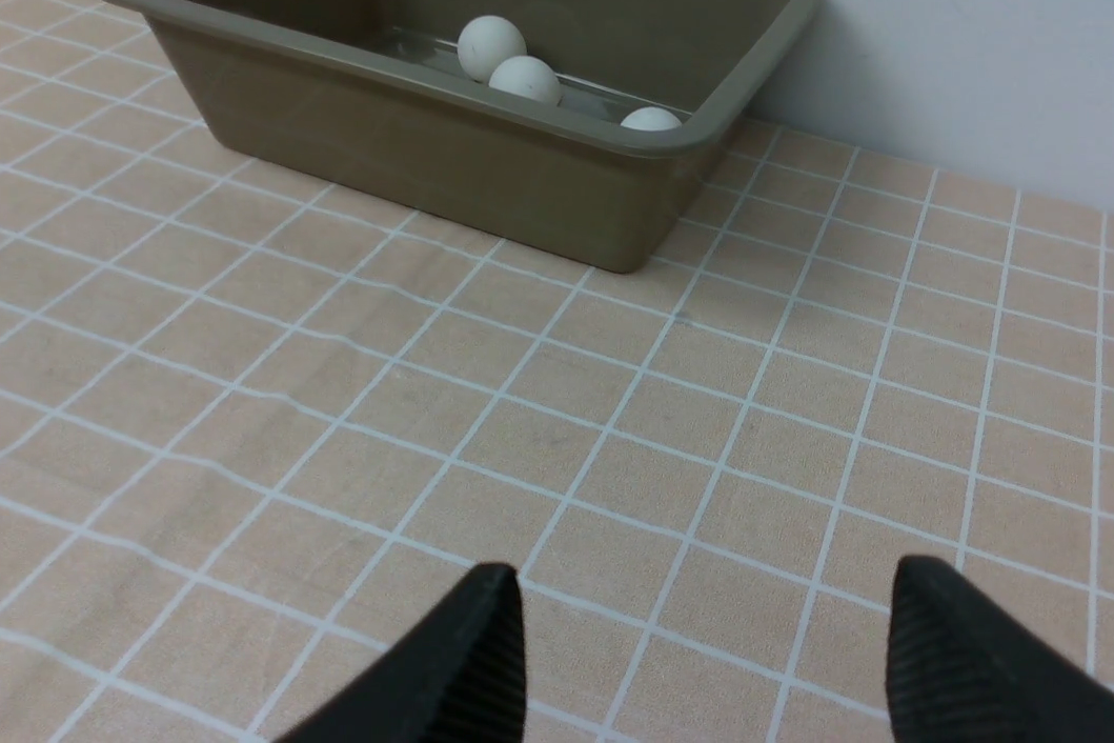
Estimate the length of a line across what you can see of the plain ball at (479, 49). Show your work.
Actual span ≈ 3.8 cm
Edges: (460, 64), (513, 26)
Span in pixels = √((513 − 460)² + (64 − 26)²) = 65 px
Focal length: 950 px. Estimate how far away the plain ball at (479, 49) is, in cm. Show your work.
Depth = focal length × actual span / span in pixels = 950 × 3.8 / 65 = 55.5 cm
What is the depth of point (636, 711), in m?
0.298
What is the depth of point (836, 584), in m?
0.341
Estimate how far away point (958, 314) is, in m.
0.466
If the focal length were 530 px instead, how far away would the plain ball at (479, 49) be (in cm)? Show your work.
Depth = focal length × actual span / span in pixels = 530 × 3.8 / 65 = 31.0 cm
